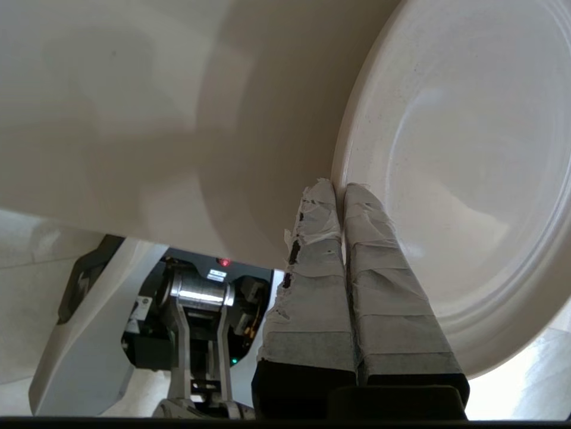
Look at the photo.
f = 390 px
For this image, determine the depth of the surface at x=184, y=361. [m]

About 0.853 metres

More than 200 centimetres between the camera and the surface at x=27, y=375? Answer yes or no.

No

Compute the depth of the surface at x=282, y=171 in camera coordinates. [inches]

About 6.7 inches

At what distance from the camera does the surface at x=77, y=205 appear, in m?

About 0.144 metres

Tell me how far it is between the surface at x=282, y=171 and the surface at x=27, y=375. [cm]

About 120.8 centimetres

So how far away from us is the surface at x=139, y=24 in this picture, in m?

About 0.133 metres

